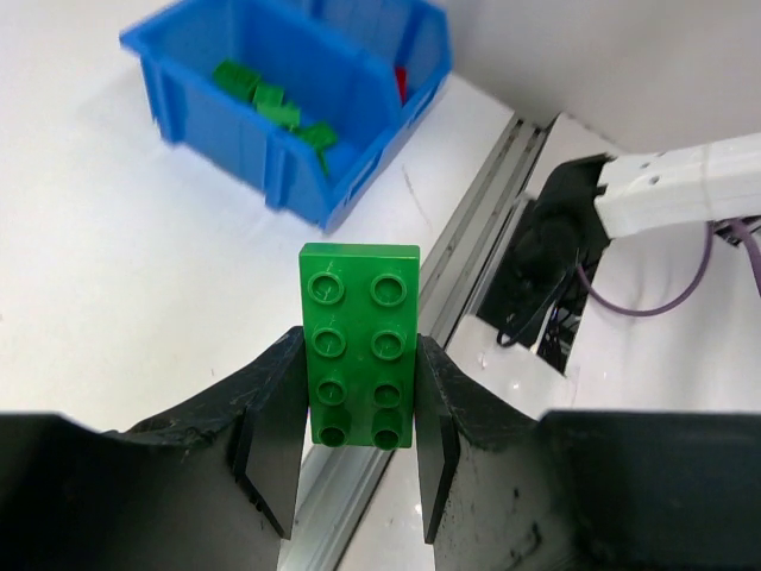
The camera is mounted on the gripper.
How wide is the joined green-red-green lego at pixel [358, 286] from the gripper's point of view? (Unit: centimeters) Use a full sentence.

From the image, the width of the joined green-red-green lego at pixel [358, 286] is estimated at 3.0 cm.

For the log: distance between the blue bin at pixel [331, 52] and the joined green-red-green lego at pixel [358, 286]? (Unit: centimeters) Use a full sentence.

Between the blue bin at pixel [331, 52] and the joined green-red-green lego at pixel [358, 286], the distance is 44.3 cm.

